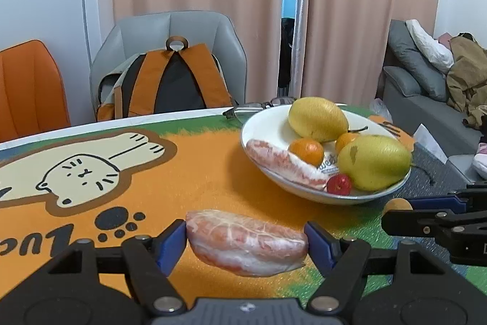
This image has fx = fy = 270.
A shout from the camera bounces off each object. Which of the peeled pomelo wedge or the cartoon cat sends its echo back slower?

The cartoon cat.

If the camera were centred on the peeled pomelo wedge and should pan to centre the cartoon cat, which pan direction would be an error, right or left?

Right.

Say the cartoon cat is blown rightward. Does it drift toward the edge or the middle of the image?

The middle.

